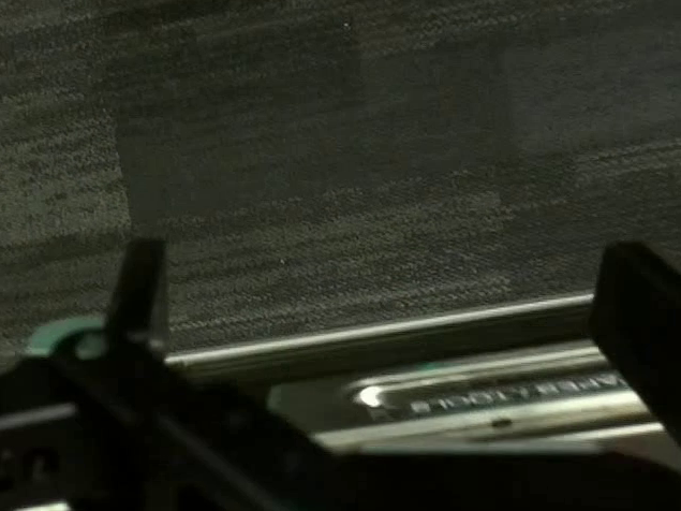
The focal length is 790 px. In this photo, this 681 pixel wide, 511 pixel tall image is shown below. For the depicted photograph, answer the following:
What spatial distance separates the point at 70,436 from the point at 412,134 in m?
0.938

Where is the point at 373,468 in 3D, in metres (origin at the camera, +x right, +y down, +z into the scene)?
(0.003, 0.023, 0.086)

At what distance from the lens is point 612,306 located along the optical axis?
163mm

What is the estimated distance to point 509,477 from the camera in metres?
0.095

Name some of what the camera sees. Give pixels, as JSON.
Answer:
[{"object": "handle", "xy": [494, 399]}]

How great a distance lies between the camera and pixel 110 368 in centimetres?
10.6

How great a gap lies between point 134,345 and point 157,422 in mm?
29

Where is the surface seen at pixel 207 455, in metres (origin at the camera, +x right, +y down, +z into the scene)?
(-0.014, 0.021, 0.084)

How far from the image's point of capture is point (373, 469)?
85 millimetres

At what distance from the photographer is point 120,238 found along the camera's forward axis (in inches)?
40.70

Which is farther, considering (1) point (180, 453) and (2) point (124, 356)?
(2) point (124, 356)

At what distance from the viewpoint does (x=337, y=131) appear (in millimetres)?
1018

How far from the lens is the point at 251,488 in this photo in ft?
0.262

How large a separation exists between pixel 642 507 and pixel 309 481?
0.123 feet

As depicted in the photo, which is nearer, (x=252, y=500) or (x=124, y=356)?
(x=252, y=500)

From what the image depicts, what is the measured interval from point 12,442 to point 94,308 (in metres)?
0.985

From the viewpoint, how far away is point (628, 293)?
0.157 metres
